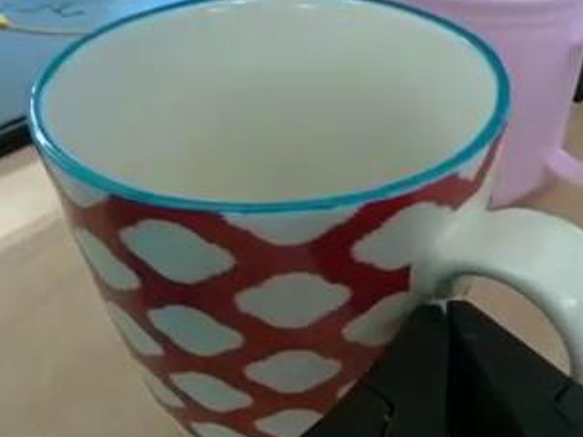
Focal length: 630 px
[INFO] point column 558, row 409 camera range: 7 cm
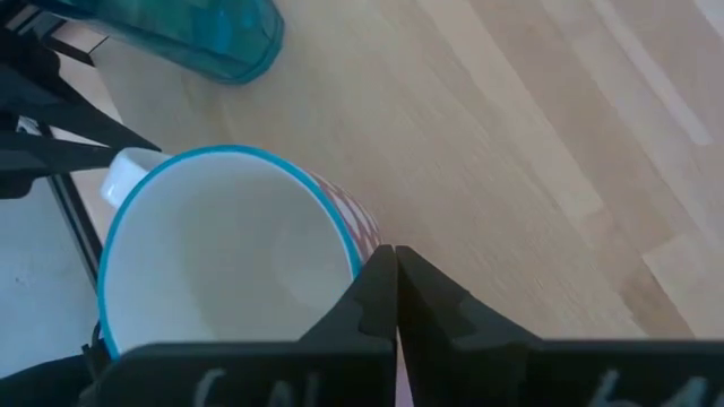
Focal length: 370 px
[INFO] point column 128, row 275 camera range: 11 cm
